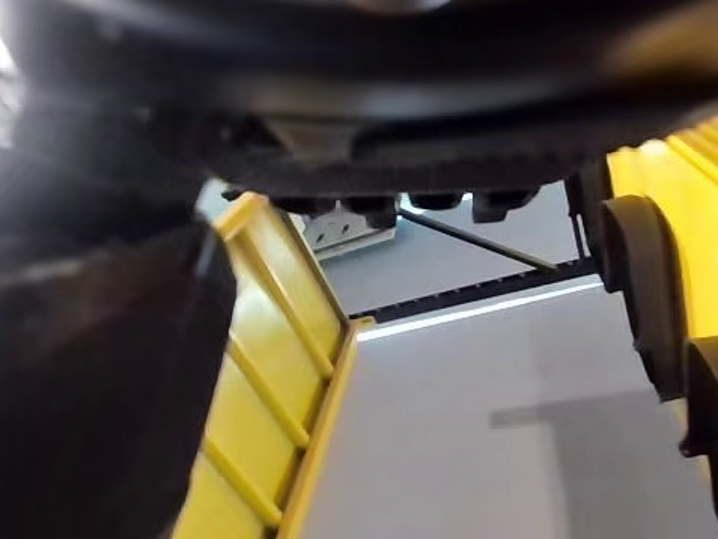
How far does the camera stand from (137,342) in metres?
0.04

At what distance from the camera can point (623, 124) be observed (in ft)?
0.18

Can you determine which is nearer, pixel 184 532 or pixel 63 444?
pixel 63 444

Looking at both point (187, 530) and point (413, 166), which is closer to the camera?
point (413, 166)

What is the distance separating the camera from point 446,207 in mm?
90

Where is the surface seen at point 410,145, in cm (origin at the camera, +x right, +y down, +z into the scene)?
(0.6, -1.5, 5.8)

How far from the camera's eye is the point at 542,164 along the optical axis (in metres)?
0.07

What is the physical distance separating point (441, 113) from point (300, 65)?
0.056 ft

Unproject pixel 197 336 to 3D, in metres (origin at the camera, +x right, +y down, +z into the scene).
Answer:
(-0.018, 0.008, 0.050)

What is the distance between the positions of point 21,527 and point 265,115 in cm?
4.7

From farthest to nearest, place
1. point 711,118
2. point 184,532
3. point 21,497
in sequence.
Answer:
point 184,532 > point 711,118 > point 21,497

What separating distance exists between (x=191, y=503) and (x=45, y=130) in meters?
0.28

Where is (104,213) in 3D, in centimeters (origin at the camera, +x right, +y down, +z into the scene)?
(-2.4, -0.5, 4.3)

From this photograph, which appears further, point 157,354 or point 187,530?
point 187,530

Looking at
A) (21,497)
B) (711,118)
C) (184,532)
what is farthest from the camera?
(184,532)

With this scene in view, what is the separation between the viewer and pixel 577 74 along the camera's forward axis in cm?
5.1

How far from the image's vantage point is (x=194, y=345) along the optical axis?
0.05 meters

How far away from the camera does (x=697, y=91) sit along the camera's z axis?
5.2cm

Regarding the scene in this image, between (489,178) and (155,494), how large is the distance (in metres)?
0.06

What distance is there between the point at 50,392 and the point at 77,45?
4.1 centimetres

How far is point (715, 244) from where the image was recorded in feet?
0.47

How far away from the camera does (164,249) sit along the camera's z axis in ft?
0.15
